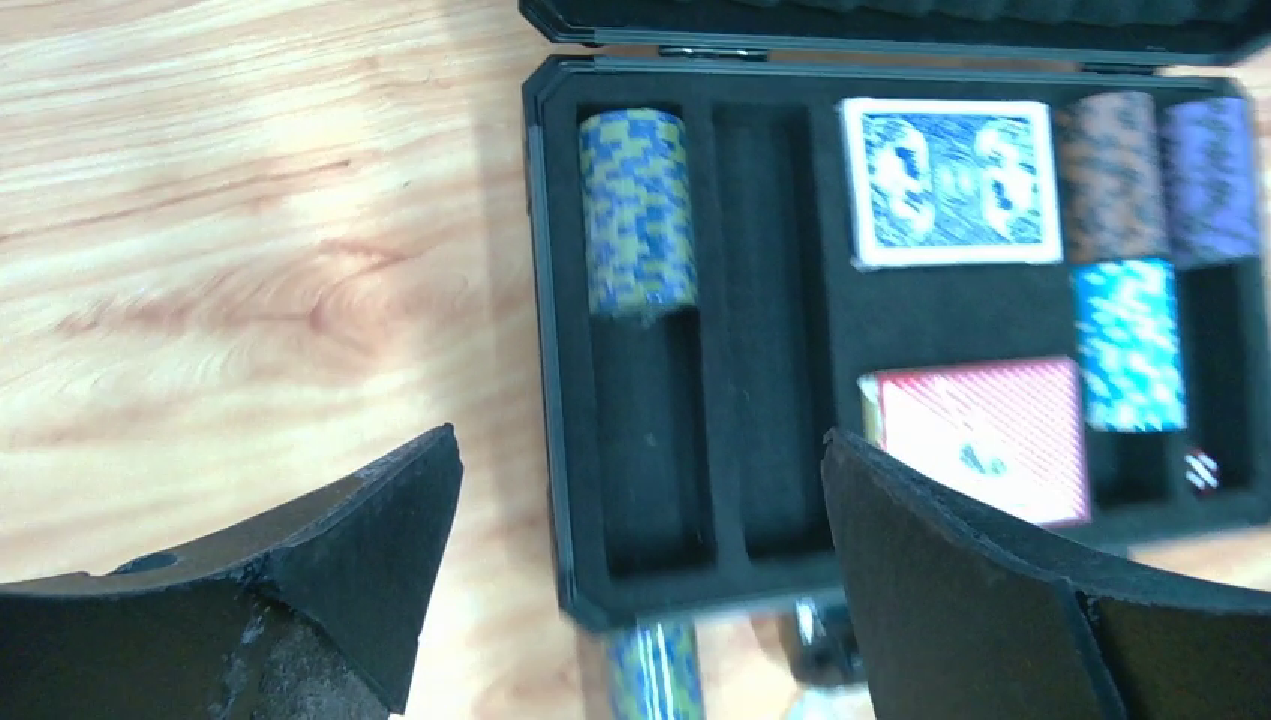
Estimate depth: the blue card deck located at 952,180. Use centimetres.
25.5 centimetres
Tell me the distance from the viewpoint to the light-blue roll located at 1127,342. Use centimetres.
26.1 centimetres
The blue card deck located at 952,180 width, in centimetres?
6.7 centimetres
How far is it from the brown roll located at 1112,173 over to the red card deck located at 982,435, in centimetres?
12.3 centimetres
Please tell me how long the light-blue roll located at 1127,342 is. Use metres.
0.071 metres
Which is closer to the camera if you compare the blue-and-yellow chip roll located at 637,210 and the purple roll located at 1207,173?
the blue-and-yellow chip roll
